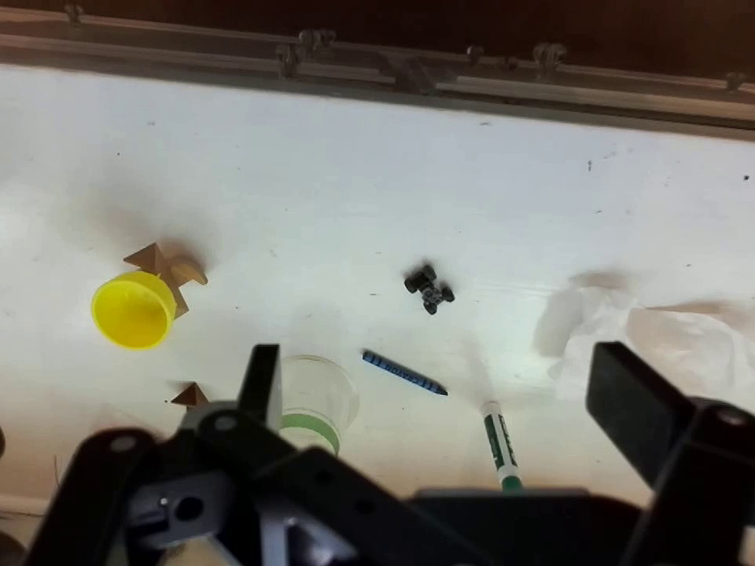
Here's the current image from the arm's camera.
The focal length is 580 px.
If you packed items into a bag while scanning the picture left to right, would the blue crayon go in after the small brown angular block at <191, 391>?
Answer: yes
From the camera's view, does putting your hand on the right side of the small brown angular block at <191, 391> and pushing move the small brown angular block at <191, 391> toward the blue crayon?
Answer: no
